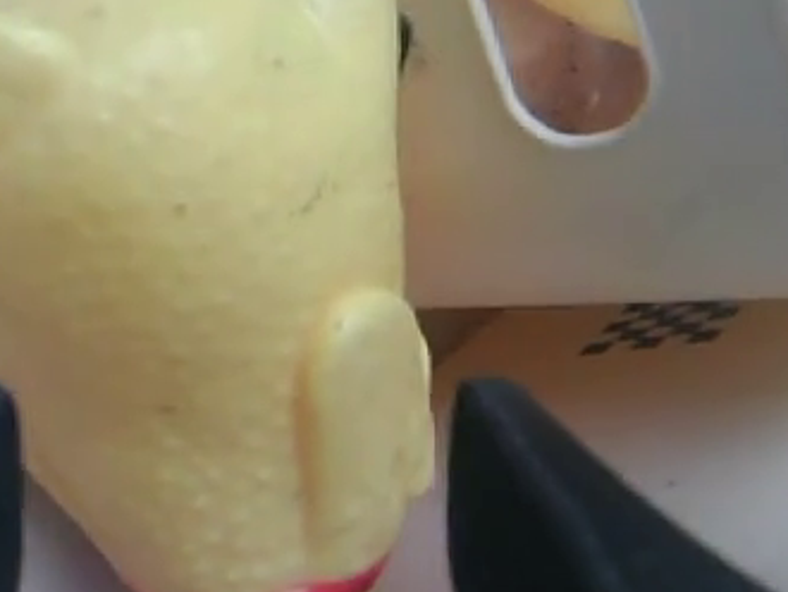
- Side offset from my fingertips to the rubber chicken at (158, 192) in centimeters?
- Approximately 1.0 centimetres left.
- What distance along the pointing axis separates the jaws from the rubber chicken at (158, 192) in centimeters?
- About 5.8 centimetres along the axis.
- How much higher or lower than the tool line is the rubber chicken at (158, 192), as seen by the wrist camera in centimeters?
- That's 0.6 centimetres up, gripper frame.
